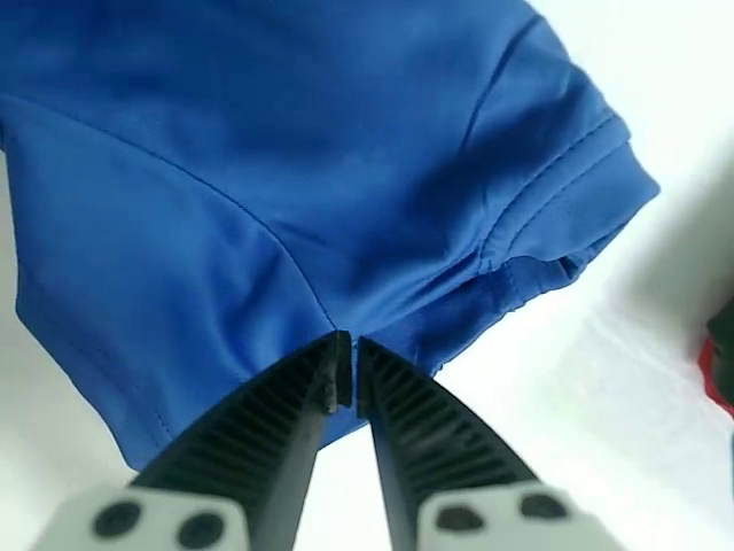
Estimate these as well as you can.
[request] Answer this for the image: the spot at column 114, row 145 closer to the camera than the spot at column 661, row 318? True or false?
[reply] True.
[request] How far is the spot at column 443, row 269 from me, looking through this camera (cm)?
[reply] 17.5 centimeters.
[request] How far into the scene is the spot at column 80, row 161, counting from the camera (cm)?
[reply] 16.9 centimeters.
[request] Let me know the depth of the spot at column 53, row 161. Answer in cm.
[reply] 16.9 centimeters.
